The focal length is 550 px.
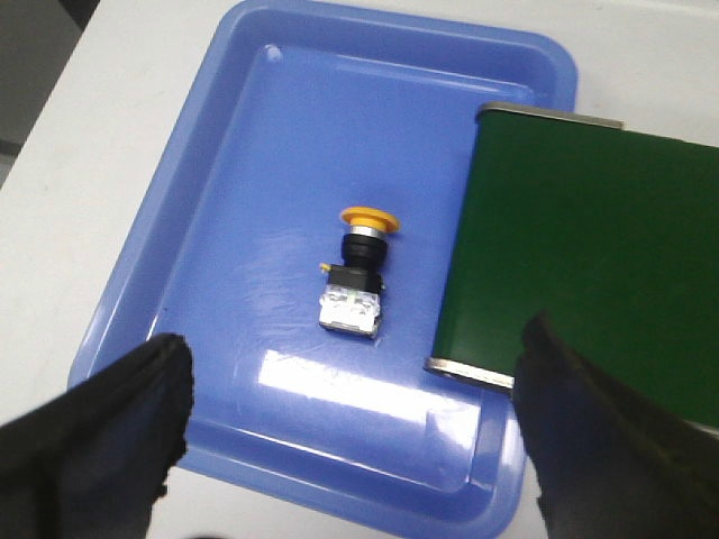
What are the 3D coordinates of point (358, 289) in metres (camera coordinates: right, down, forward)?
(-0.001, 0.027, 0.331)

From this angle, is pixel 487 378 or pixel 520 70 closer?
pixel 487 378

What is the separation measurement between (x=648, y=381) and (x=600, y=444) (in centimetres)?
20.8

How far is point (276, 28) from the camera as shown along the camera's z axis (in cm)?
42.9

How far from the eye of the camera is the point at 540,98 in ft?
1.268

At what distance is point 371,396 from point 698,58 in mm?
333

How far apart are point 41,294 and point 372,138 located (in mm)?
254

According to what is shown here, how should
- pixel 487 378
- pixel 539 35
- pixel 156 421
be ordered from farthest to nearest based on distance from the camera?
pixel 539 35, pixel 487 378, pixel 156 421

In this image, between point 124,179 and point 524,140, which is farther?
point 124,179

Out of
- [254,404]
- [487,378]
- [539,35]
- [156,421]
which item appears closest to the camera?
[156,421]

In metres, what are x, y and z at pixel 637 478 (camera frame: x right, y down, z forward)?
(0.037, 0.031, 0.074)

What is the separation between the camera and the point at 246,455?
310mm

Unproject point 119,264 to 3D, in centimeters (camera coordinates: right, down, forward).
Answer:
(-15.2, 1.3, 35.1)

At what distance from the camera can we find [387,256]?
14.44 inches

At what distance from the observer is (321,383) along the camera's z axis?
0.341 metres

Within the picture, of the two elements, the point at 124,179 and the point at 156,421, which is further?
the point at 124,179

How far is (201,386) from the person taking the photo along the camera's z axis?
34.7cm

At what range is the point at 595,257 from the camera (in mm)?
287

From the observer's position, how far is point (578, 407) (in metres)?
0.091

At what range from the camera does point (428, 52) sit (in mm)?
404

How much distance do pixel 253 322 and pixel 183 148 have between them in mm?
130

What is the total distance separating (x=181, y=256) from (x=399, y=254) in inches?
5.90
